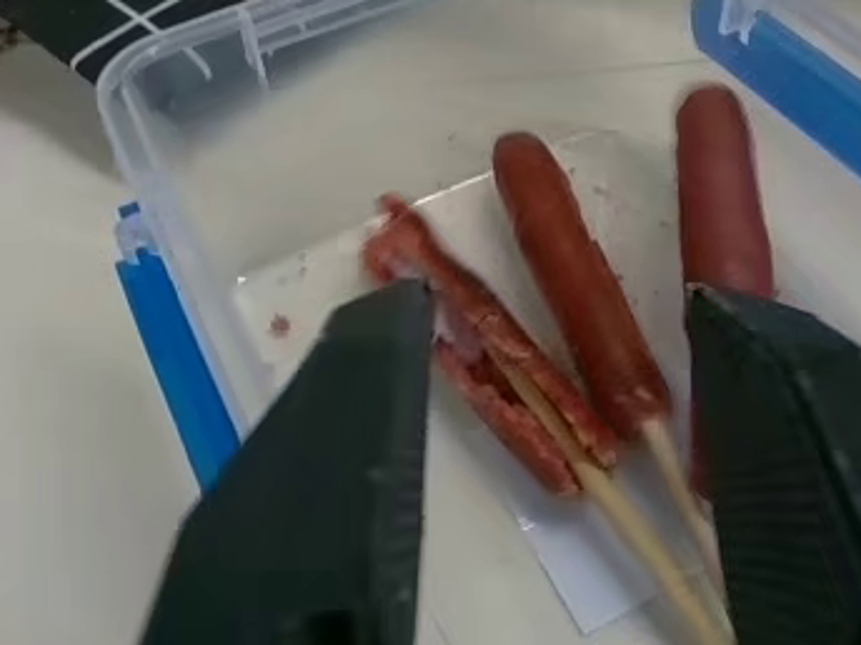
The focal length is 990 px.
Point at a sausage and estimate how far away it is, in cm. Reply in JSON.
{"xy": [574, 273], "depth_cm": 20.6}
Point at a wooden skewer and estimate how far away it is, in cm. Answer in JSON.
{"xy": [601, 481], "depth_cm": 18.6}
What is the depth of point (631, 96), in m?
0.267
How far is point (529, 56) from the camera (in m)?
0.278
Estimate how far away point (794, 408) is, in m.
0.072
